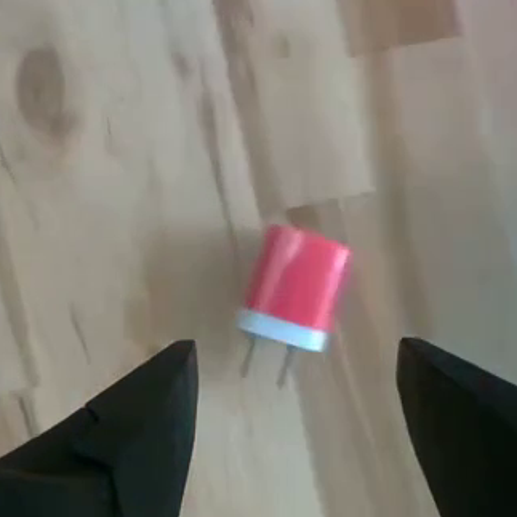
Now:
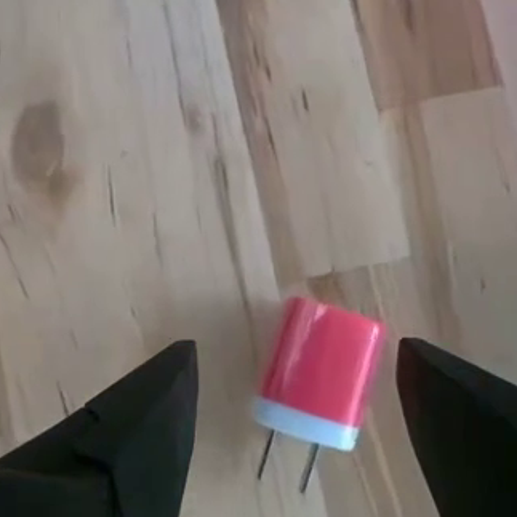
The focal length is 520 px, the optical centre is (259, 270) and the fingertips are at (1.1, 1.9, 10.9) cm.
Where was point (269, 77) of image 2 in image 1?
[252, 23]
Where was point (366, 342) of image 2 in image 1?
[335, 262]
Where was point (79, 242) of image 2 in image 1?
[81, 177]
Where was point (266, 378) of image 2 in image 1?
[250, 293]
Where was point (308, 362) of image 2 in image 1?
[286, 280]
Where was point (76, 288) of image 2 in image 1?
[80, 220]
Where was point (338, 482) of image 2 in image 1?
[310, 379]
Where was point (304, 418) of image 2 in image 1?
[282, 325]
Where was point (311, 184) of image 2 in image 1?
[288, 125]
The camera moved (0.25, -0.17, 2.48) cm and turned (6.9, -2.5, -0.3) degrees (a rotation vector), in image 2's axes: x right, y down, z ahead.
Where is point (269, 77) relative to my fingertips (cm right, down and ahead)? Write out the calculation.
In image 1: (252, 23)
Lens distortion: small
With the camera's turn undone = (252, 23) rotated by (-6.9, 2.5, 0.3) degrees = (276, 96)
Shift in y = 96 - 77 = 19 px
Pixels from centre = 96 - 270 = -174 px
Depth = (focal length * move down - pixels from centre * move ahead) / shift = (520 * (-0.17) - (-174) * 2.48) / 19 = (-88.4 - (-431.52)) / 19 = 343.12 / 19 = 18.1 cm
Right of the camera = (x - centre x) * depth / focal length = (269 - 259) * 18.1 / 520 = 0.3 cm
Down from the camera = (y - centre y) * depth / focal length = (77 - 270) * 18.1 / 520 = -6.7 cm
Offset = (right, down, depth) - fingertips = (0.3, -6.7, 18.1) - (1.1, 1.9, 10.9) = (-0.8, -8.6, 7.2) cm
Would the fingertips close on that exact spot? no
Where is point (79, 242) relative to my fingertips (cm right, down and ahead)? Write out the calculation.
In image 1: (81, 177)
Lens distortion: small
With the camera's turn undone = (81, 177) rotated by (-6.9, 2.5, 0.3) degrees = (109, 241)
Shift in x = 109 - 79 = 30 px
Pixels from centre = 109 - 259 = -150 px
Depth = (focal length * move right - pixels from centre * move ahead) / shift = (520 * 0.25 - (-150) * 2.48) / 30 = (130 - (-372)) / 30 = 502 / 30 = 16.7 cm
Right of the camera = (x - centre x) * depth / focal length = (79 - 259) * 16.7 / 520 = -5.8 cm
Down from the camera = (y - centre y) * depth / focal length = (242 - 270) * 16.7 / 520 = -0.9 cm
Offset = (right, down, depth) - fingertips = (-5.8, -0.9, 16.7) - (1.1, 1.9, 10.9) = (-6.9, -2.8, 5.8) cm
Would the fingertips close on that exact spot? no
